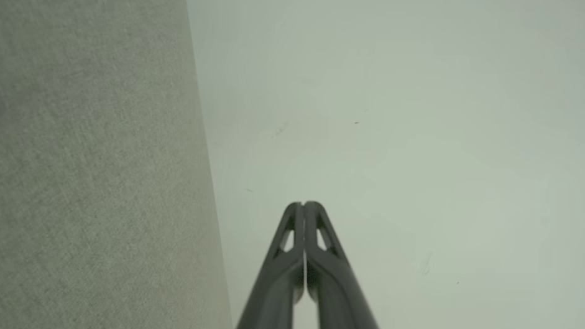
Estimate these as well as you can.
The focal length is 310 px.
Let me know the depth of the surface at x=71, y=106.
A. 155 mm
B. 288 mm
A
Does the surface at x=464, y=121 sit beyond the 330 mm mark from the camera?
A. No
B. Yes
B
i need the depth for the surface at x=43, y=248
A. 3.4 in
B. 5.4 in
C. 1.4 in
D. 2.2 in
B
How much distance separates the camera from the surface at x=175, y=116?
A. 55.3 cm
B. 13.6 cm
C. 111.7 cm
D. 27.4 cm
D
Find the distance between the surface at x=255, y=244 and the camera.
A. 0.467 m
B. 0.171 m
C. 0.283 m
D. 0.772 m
D
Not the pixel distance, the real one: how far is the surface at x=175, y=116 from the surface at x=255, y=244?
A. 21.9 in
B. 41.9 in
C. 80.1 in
A
